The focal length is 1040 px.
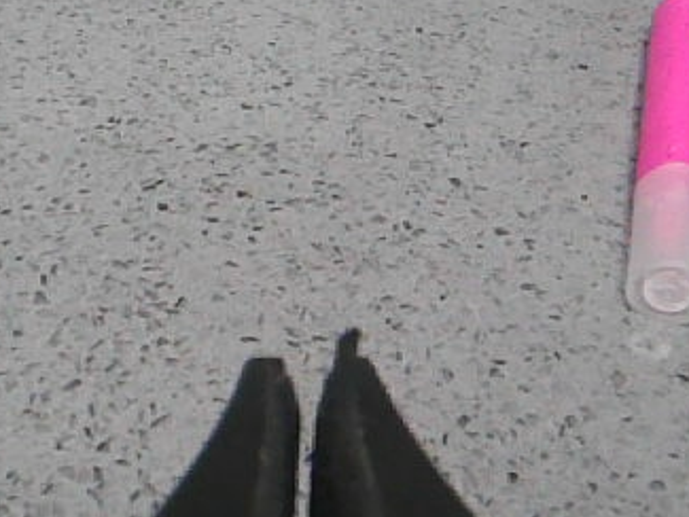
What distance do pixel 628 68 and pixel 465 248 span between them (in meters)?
0.102

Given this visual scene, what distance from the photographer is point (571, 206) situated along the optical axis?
0.237 metres

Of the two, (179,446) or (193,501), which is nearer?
(193,501)

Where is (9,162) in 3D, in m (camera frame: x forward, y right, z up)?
(0.221, -0.072, 0.021)

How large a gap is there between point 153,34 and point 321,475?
19.0cm

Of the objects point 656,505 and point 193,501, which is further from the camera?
point 656,505

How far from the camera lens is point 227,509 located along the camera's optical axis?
8.4 cm

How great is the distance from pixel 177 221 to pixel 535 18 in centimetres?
14.4

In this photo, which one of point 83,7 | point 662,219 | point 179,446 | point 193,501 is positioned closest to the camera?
point 193,501

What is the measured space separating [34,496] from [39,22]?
0.477ft

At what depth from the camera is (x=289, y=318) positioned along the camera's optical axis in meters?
0.198

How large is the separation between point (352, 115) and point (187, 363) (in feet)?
0.294

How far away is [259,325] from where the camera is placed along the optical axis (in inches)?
7.70

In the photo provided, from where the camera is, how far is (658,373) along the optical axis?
0.201 metres

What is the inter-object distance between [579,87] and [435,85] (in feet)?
0.133

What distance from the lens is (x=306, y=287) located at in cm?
20.4

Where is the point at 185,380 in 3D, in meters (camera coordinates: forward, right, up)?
(0.183, -0.027, -0.021)

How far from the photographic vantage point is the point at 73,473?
0.547 feet

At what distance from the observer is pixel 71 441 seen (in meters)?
0.171

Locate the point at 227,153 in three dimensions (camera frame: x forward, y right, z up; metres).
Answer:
(0.233, -0.026, 0.024)

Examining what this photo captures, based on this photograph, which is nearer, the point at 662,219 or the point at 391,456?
the point at 391,456

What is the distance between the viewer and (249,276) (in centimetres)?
20.5

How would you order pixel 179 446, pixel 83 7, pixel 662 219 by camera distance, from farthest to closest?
pixel 83 7
pixel 662 219
pixel 179 446
